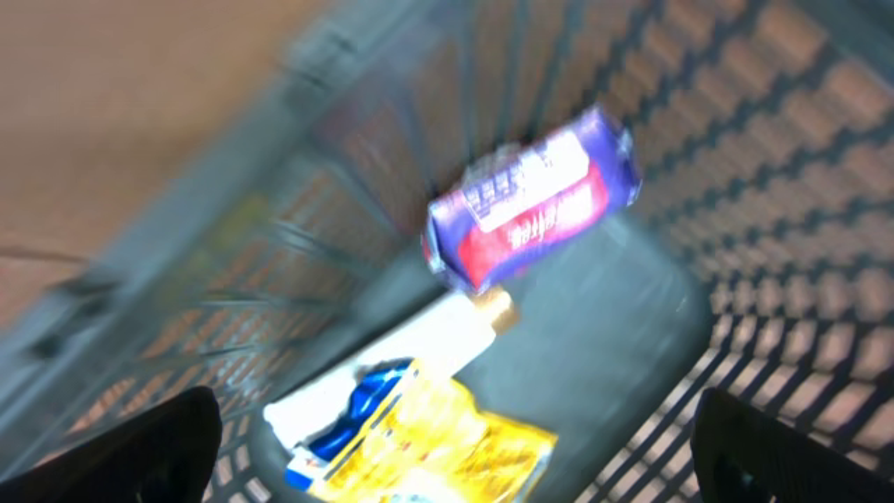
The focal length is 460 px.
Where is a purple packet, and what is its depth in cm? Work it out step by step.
Location: (510, 215)
Edges: (429, 263), (630, 145)
Span in pixels = sqrt((630 - 429)**2 + (263 - 145)**2) = 233 px
Real span ~ 13.9 cm
Depth = focal length * real span / span in pixels = 460 * 13.9 / 233 = 27.4 cm
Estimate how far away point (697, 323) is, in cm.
37.0
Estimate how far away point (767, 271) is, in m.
0.298
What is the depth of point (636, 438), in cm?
34.7
